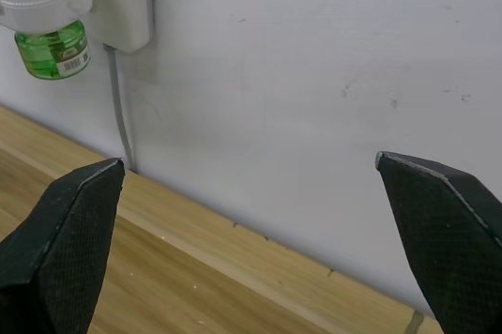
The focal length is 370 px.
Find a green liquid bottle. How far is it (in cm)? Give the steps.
Position in the image: (53, 55)
Edge pixels: (23, 59), (86, 46)
Size in pixels = √((86 - 23)² + (59 - 46)²) = 64 px
Real size ≈ 4.0 cm
Distance = focal length × real size / size in pixels = 370 × 4.0 / 64 = 23.1 cm
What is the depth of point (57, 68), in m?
0.240
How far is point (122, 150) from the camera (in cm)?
43.5
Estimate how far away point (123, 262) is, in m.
0.331
